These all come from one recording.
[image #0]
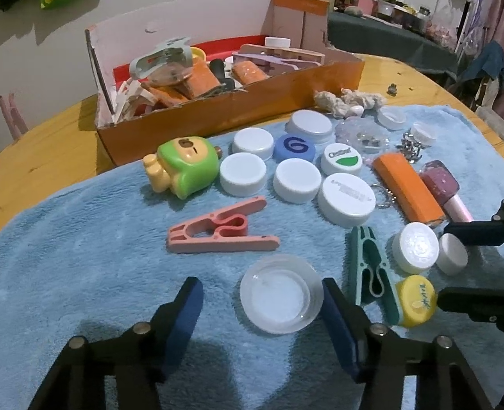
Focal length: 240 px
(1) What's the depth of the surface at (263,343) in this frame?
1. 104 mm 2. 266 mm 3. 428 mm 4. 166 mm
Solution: 1.
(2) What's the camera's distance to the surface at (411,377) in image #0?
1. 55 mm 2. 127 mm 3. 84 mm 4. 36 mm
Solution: 3.
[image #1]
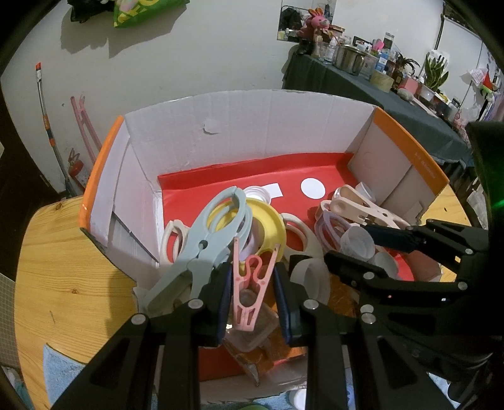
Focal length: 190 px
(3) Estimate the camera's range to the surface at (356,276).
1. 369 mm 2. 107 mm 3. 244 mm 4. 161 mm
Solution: 2.
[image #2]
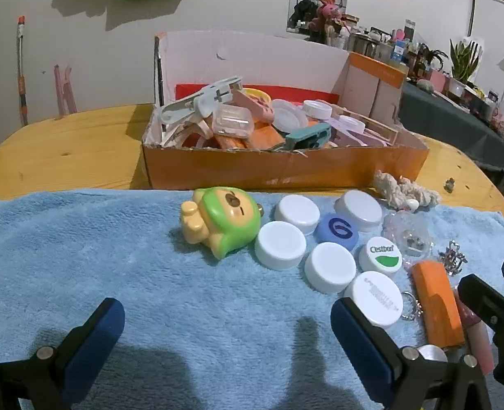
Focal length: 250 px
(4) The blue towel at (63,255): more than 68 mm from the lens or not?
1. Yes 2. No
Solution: 1.
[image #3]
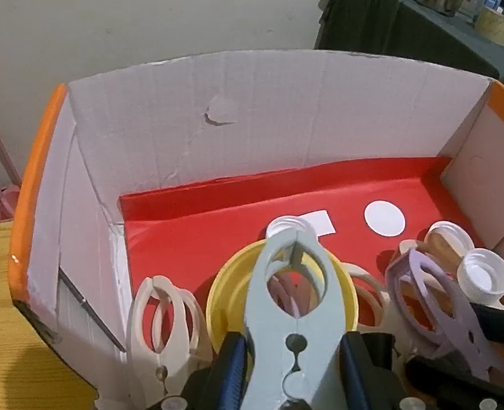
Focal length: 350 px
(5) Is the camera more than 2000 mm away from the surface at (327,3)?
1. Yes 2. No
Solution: 2.
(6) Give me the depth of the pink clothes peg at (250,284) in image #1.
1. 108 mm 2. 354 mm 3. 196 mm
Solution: 1.
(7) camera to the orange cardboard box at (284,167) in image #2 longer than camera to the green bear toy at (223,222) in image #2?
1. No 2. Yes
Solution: 2.
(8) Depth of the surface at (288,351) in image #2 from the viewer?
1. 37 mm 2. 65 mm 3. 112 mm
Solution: 3.
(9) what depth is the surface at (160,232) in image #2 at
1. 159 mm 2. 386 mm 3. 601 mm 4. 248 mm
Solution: 1.
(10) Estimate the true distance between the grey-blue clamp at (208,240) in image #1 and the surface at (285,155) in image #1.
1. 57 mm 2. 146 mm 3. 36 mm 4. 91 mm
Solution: 2.
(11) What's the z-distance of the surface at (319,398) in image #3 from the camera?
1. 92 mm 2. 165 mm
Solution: 1.
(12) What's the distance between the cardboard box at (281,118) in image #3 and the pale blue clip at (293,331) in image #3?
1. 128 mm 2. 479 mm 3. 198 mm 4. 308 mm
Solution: 1.
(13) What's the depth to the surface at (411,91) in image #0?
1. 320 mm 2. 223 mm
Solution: 1.
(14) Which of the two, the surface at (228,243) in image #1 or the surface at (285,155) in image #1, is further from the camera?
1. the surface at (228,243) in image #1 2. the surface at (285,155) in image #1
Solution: 2.
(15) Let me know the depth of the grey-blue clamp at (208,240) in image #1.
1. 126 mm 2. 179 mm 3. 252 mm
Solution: 1.
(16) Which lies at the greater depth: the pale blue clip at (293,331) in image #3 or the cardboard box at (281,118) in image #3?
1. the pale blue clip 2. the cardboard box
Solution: 2.
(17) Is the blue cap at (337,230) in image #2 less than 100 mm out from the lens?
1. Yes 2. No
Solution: 2.
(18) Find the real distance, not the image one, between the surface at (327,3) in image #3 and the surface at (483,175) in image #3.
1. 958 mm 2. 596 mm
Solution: 1.
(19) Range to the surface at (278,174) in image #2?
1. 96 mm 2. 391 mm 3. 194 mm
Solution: 3.
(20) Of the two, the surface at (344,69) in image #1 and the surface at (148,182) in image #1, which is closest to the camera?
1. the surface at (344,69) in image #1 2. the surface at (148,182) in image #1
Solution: 2.
